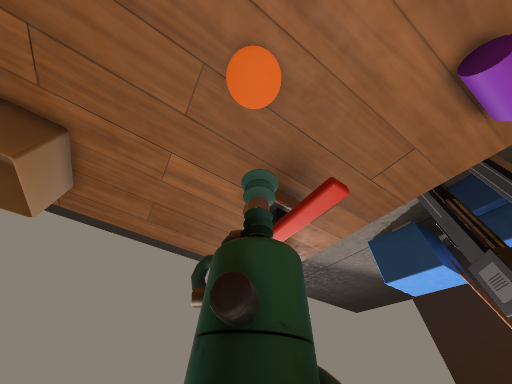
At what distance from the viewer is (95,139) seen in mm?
489

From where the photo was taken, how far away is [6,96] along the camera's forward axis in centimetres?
42.7

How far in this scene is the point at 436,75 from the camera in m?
0.350

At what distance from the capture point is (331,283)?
9.907 ft

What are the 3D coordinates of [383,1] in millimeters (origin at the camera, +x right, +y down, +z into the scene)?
(200, -299, 290)

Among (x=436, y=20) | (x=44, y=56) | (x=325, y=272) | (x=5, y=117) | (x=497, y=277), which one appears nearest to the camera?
(x=436, y=20)

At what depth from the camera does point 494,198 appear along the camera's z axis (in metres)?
1.311

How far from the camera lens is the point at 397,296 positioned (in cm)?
320.9

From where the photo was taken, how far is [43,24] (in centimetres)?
33.5

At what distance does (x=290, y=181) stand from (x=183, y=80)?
1.178ft

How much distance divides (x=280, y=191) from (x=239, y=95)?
29.4 centimetres

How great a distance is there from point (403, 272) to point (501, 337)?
89.4 cm

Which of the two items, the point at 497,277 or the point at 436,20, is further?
the point at 497,277

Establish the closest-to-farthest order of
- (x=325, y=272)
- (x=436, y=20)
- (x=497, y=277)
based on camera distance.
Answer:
1. (x=436, y=20)
2. (x=497, y=277)
3. (x=325, y=272)

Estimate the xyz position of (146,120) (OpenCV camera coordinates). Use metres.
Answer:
(-0.263, -0.172, 0.445)

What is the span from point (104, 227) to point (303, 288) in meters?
2.993

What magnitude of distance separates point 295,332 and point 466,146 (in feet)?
2.104

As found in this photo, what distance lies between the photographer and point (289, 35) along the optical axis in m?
0.325

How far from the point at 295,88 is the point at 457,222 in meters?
0.930

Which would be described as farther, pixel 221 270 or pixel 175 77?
pixel 175 77

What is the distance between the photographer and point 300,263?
74mm

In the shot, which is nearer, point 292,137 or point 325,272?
point 292,137

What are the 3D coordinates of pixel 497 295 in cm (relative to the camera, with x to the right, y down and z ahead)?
(82.3, 35.3, 63.0)
